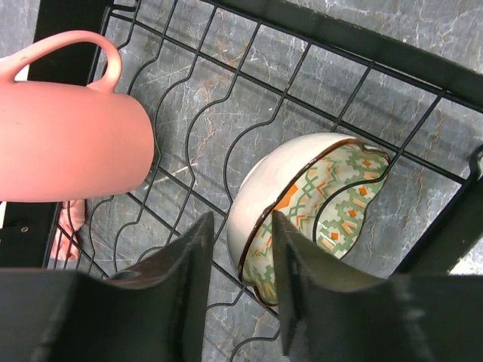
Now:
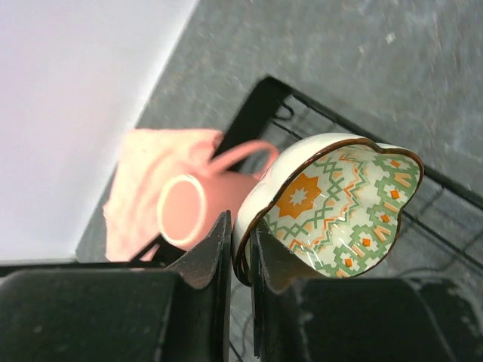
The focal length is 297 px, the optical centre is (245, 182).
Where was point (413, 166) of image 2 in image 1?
moved
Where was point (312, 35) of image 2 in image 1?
out of view
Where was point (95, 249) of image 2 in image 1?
out of view
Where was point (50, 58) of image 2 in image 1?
out of view
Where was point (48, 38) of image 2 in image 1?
out of view
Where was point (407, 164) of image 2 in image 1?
moved
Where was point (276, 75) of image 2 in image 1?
out of view
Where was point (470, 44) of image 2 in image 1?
out of view
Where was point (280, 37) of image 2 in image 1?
out of view
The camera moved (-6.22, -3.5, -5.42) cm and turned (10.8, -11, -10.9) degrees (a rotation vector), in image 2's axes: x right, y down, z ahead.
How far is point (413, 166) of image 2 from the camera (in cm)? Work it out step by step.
Match in image 1: it moved, so can't triangulate
Depth by eye: about 14.1 cm
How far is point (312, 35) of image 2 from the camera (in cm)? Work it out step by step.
Match in image 1: out of view, so can't triangulate
Depth by eye: about 33.8 cm
